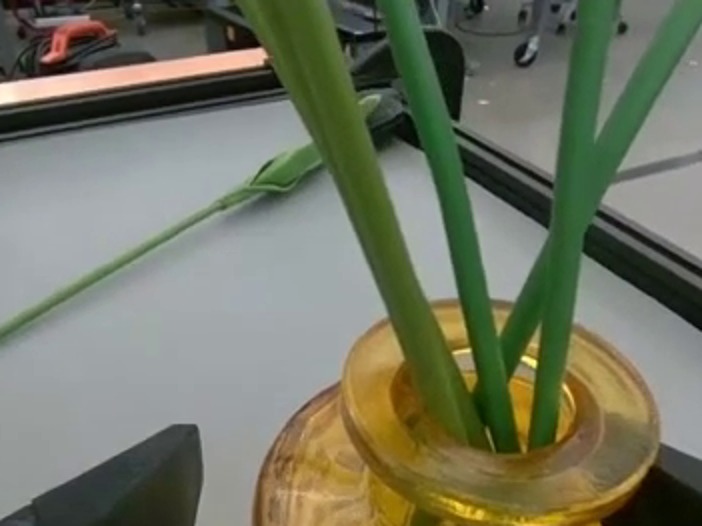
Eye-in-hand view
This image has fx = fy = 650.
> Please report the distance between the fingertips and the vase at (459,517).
Roughly 2.5 centimeters.
